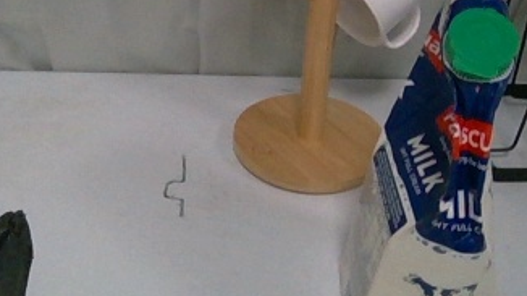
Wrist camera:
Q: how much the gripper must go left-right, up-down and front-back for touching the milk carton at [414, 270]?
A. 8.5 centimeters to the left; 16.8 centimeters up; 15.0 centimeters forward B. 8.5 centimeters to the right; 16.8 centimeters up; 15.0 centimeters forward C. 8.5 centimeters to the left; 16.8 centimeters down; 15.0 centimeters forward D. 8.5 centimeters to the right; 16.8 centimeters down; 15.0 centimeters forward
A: D.
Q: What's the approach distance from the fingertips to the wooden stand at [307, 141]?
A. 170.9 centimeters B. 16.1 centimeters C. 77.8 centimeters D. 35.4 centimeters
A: D.
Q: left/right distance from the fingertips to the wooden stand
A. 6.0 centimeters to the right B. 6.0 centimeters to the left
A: A.
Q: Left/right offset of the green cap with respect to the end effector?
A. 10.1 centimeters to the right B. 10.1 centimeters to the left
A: A.
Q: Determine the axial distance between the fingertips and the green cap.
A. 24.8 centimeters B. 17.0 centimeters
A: B.
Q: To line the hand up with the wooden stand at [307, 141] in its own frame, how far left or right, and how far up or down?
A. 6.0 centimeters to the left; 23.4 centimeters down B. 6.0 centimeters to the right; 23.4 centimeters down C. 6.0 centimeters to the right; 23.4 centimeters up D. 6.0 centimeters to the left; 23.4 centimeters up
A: B.
